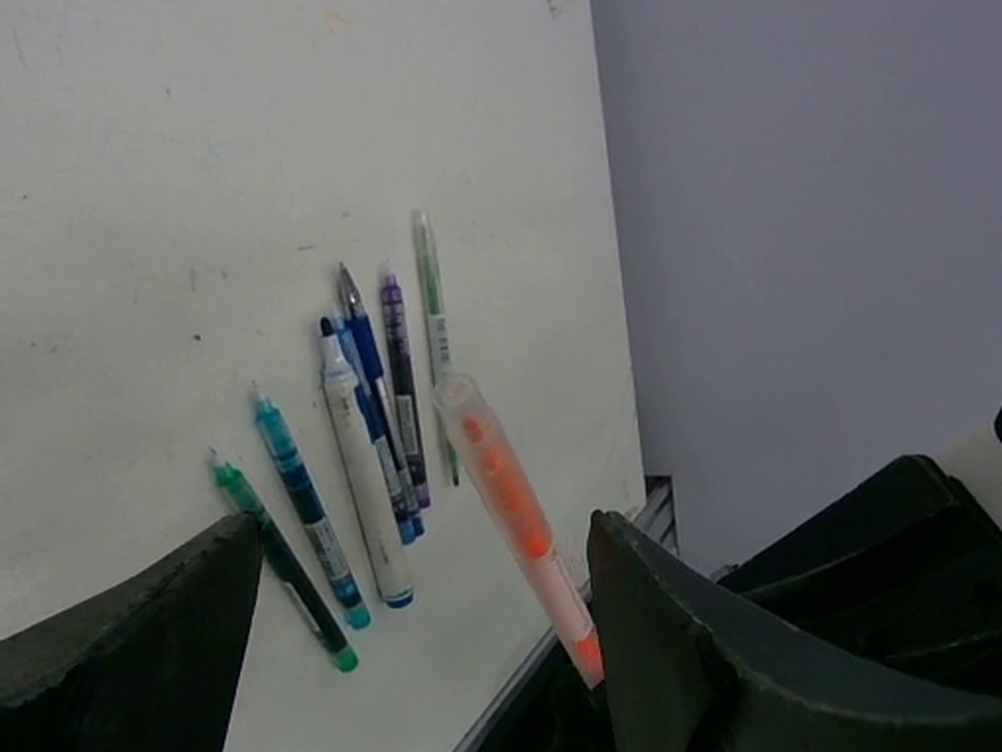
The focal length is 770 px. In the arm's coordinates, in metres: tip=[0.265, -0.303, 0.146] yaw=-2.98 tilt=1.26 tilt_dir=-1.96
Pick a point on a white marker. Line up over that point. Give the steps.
White marker: at (339, 378)
Going straight down, the gripper lands at: (33, 502)
Error right in the image ≈ 0.121 m
Error up in the image ≈ 0.048 m
Image right, in the arm's axes = (cos(yaw), sin(yaw)) = (cos(-2.98), sin(-2.98)) = (-0.987, -0.161)
Image up, in the arm's axes = (-sin(yaw), cos(yaw)) = (0.161, -0.987)
Move = error right × image right + error up × image up = 0.121 × (-0.987, -0.161) + 0.048 × (0.161, -0.987) = (-0.112, -0.067) m
Target = tip + move = (0.265, -0.303) + (-0.112, -0.067) = (0.153, -0.370) m
Distance to move = √((-0.112)² + (-0.067)²) = 0.131 m
Already lined up (within 0.02 m)? 0.131 ≥ 0.02, so no
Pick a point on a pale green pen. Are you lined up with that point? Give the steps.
Pale green pen: at (428, 254)
Going straight down, the gripper lands at: (33, 502)
Error right in the image ≈ 0.195 m
Error up in the image ≈ 0.120 m
Image right, in the arm's axes = (cos(yaw), sin(yaw)) = (cos(-2.98), sin(-2.98)) = (-0.987, -0.161)
Image up, in the arm's axes = (-sin(yaw), cos(yaw)) = (0.161, -0.987)
Move = error right × image right + error up × image up = 0.195 × (-0.987, -0.161) + 0.120 × (0.161, -0.987) = (-0.173, -0.150) m
Target = tip + move = (0.265, -0.303) + (-0.173, -0.150) = (0.092, -0.453) m
Distance to move = √((-0.173)² + (-0.150)²) = 0.229 m
Lined up (within 0.02 m)? 0.229 ≥ 0.02, so no
